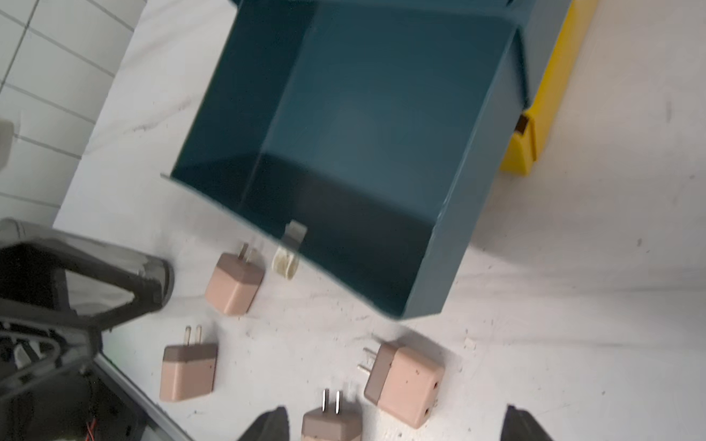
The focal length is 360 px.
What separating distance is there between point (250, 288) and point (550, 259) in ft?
0.88

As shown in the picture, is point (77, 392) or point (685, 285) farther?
point (77, 392)

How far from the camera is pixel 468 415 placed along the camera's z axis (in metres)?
0.24

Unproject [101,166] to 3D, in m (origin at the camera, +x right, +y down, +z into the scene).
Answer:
(-0.364, -0.073, 0.580)

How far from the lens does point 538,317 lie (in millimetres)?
235

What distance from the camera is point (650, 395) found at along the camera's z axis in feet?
0.64

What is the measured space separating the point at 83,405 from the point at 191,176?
339 mm

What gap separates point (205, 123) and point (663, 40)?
321mm

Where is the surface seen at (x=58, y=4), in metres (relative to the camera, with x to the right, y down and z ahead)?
(-0.437, -0.303, 0.603)

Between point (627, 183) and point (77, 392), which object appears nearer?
point (627, 183)

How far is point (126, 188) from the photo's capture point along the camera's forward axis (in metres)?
0.53

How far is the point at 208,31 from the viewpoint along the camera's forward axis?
0.52m

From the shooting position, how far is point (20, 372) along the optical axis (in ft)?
0.58

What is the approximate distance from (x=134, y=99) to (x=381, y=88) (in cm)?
49.9

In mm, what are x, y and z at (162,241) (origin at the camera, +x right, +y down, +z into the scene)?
(-226, 24, 465)

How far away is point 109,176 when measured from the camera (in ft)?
1.85

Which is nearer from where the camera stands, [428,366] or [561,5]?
[561,5]

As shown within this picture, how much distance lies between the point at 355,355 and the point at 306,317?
61mm

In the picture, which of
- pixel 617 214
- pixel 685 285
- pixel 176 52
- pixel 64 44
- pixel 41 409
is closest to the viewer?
pixel 685 285

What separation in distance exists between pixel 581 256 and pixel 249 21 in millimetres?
264

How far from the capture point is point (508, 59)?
0.424 feet

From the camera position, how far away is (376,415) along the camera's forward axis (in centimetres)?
28.0

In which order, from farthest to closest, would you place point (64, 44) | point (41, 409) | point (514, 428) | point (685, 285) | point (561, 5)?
point (64, 44) → point (41, 409) → point (685, 285) → point (561, 5) → point (514, 428)
